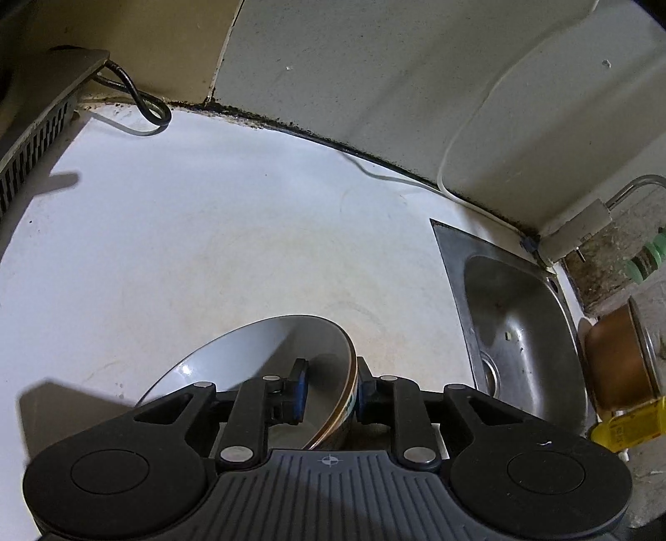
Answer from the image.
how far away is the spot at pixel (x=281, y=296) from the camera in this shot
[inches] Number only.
9.5
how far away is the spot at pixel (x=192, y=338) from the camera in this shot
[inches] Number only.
7.7
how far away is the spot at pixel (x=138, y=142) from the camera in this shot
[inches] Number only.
9.5
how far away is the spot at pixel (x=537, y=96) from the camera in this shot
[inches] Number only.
11.2
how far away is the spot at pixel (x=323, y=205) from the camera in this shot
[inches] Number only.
12.3
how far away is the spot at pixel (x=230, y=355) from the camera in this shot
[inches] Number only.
7.1
